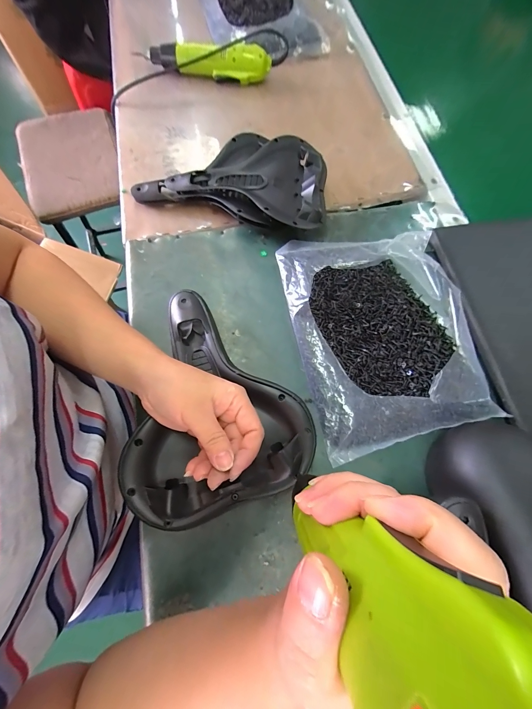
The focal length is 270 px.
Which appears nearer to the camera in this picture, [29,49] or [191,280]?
[191,280]

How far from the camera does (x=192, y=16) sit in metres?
0.70

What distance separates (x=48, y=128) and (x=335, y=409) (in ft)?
3.35

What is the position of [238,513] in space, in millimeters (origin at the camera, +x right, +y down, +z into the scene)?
(-32, 184, 314)

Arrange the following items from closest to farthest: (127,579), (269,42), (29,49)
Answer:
(127,579) < (269,42) < (29,49)

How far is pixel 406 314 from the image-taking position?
36.9cm

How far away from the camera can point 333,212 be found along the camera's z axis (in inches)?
17.31

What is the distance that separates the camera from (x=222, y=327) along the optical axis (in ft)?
1.23

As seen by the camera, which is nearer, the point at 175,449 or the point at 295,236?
the point at 175,449

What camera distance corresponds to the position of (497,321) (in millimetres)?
611

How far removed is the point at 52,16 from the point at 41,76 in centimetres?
69.0

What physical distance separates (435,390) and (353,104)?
57.7 centimetres

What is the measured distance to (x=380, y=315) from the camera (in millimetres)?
374

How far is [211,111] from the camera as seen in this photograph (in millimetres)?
497

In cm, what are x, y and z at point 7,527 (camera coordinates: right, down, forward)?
(-13.4, 9.0, 14.0)

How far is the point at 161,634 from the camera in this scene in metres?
0.19

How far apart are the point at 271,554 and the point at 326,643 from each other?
0.25m

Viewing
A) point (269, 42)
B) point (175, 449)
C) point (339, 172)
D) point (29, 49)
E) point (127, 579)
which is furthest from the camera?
point (29, 49)

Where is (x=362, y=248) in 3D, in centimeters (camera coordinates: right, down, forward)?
(14.2, -15.6, 39.8)

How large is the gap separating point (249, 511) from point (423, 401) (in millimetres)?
245

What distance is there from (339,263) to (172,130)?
39.9cm

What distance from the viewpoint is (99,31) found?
0.78 m
